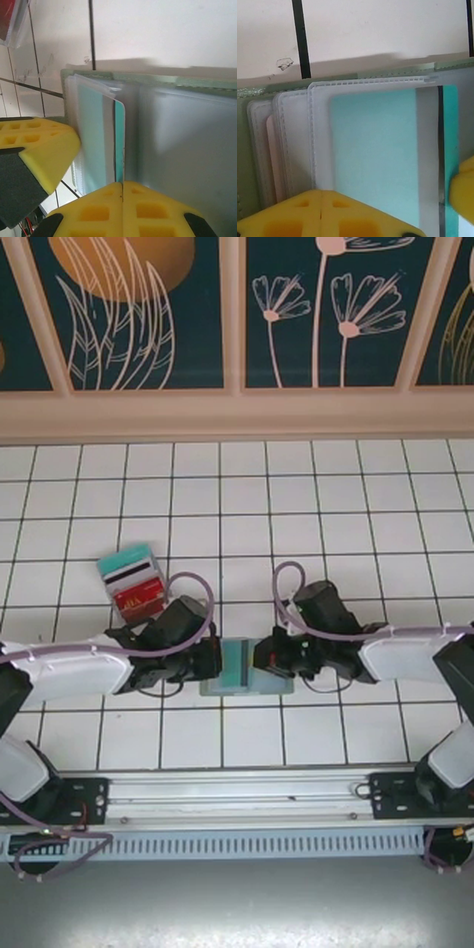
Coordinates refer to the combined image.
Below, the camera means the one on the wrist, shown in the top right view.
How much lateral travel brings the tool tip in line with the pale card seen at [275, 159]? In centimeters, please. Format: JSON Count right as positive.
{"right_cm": -1.6}
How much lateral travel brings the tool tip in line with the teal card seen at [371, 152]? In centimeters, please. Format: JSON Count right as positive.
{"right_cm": 1.9}
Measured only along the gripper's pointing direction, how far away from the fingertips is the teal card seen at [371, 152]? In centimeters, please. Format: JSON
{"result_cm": 1.2}
